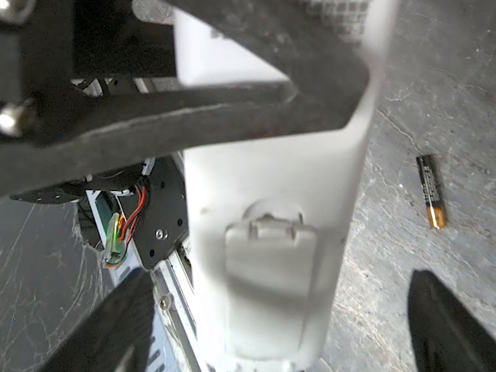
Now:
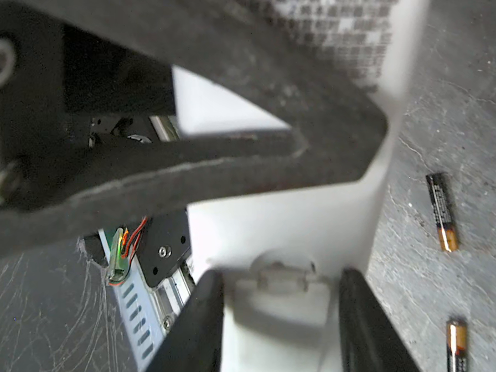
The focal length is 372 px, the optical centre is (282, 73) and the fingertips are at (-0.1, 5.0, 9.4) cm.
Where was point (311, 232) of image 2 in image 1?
[299, 183]
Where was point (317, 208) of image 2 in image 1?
[305, 160]
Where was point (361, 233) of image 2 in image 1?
[344, 186]
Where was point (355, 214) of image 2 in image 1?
[340, 166]
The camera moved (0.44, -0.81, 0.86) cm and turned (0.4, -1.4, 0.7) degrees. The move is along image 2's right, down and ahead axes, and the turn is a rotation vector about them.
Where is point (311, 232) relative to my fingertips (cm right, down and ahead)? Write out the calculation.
Match in image 1: (299, 183)
Lens distortion: small
Without the rotation = (299, 183) rotated by (-0.4, 1.4, -0.7) degrees = (310, 186)
Parallax in y = 186 - 232 = -46 px
Pixels from centre = 186 - 73 = 113 px
Depth = (focal length × move down - pixels from centre × move ahead) / parallax = (372 × (-0.81) - 113 × 0.86) / (-46) = (-301.32 - 97.18) / (-46) = -398.5 / (-46) = 8.7 cm
Right of the camera ≈ 0.7 cm
Down from the camera ≈ 3.5 cm
Offset = (right, down, depth) - fingertips = (0.7, 3.5, 8.7) - (-0.1, 5.0, 9.4) = (0.8, -1.5, -0.7) cm
Would the fingertips close on that exact spot? maybe
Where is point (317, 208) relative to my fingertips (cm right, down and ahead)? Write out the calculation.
Match in image 1: (305, 160)
Lens distortion: small
Without the rotation = (305, 160) rotated by (-0.4, 1.4, -0.7) degrees = (315, 163)
Parallax in y = 163 - 208 = -45 px
Pixels from centre = 163 - 73 = 90 px
Depth = (focal length × move down - pixels from centre × move ahead) / parallax = (372 × (-0.81) - 90 × 0.86) / (-45) = (-301.32 - 77.4) / (-45) = -378.72 / (-45) = 8.4 cm
Right of the camera = (x - centre x) × depth / focal length = (317 - 282) × 8.4 / 372 = 0.8 cm
Down from the camera = (y - centre y) × depth / focal length = (208 - 73) × 8.4 / 372 = 3.0 cm
Offset = (right, down, depth) - fingertips = (0.8, 3.0, 8.4) - (-0.1, 5.0, 9.4) = (0.9, -2.0, -1.0) cm
Would the fingertips close on that exact spot? no
